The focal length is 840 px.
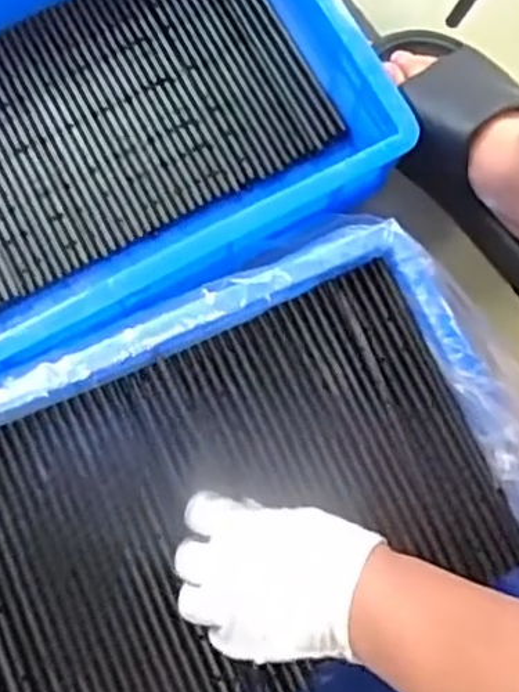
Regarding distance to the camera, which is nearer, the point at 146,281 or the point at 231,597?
the point at 231,597

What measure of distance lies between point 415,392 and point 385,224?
11.9 cm

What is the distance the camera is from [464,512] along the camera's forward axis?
58.2 cm

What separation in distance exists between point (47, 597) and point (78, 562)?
2.8 cm

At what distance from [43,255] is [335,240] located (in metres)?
0.244

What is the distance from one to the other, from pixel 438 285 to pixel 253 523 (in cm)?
20.5

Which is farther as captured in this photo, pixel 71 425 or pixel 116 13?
pixel 116 13

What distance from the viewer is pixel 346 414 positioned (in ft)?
1.962

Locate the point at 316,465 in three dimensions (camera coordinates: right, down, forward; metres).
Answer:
(0.039, 0.081, 0.593)

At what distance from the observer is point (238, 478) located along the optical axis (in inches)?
23.18

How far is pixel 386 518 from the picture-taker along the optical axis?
58.8 cm

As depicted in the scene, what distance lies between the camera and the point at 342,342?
60.1 cm

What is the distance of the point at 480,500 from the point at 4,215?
42.3 centimetres

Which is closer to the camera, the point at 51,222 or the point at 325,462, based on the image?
the point at 325,462

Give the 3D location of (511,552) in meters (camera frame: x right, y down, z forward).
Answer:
(0.164, 0.134, 0.574)

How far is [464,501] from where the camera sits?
1.911 ft

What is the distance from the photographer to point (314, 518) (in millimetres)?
524

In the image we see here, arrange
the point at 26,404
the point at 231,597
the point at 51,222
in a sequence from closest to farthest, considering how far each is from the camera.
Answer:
the point at 231,597 → the point at 26,404 → the point at 51,222

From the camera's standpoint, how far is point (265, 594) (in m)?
0.491

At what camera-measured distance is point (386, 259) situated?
23.14 inches

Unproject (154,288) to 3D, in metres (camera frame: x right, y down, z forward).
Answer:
(-0.073, -0.040, 0.581)

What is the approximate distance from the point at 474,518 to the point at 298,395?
0.464 ft

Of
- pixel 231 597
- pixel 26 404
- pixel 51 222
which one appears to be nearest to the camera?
pixel 231 597
